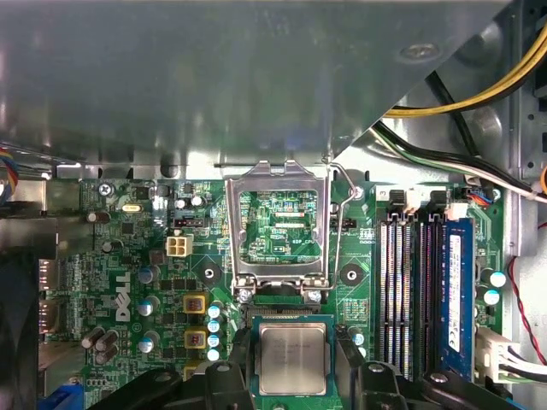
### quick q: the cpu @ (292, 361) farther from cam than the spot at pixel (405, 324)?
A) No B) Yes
A

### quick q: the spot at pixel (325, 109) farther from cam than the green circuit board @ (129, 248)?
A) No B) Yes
A

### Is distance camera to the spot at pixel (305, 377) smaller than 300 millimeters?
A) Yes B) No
A

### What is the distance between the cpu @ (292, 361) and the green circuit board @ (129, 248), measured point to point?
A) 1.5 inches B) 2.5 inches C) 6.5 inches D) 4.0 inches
D

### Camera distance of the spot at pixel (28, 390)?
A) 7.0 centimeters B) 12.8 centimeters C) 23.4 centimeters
B

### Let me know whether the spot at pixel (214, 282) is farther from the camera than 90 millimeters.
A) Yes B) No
A

